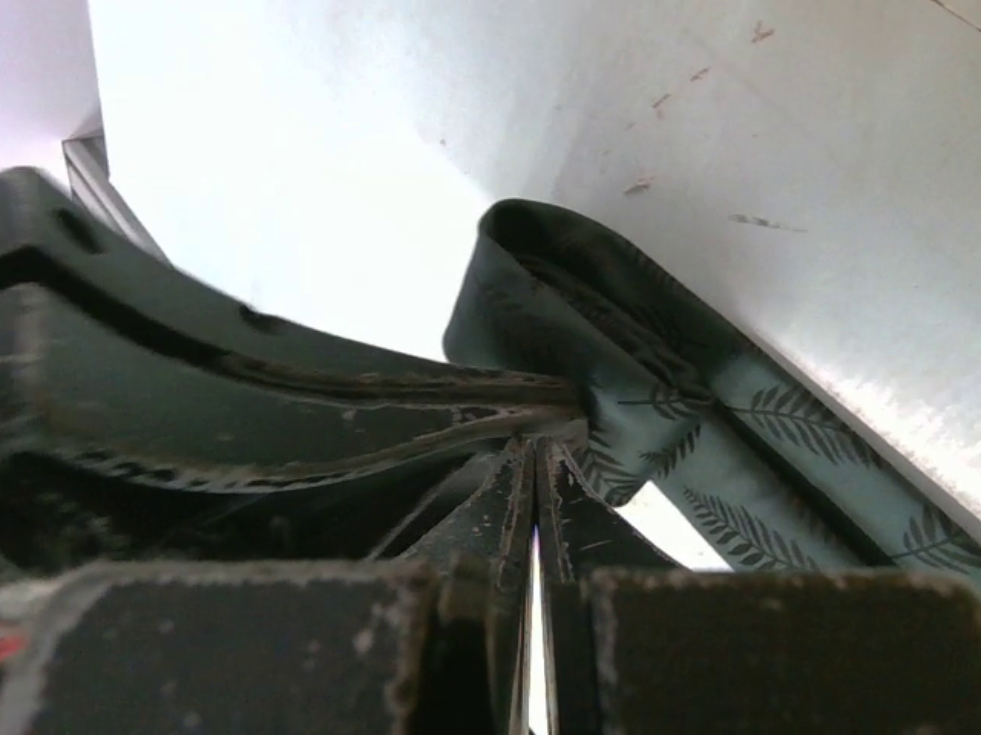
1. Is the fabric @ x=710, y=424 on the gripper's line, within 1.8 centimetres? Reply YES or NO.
NO
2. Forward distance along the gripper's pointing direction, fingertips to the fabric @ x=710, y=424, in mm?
13
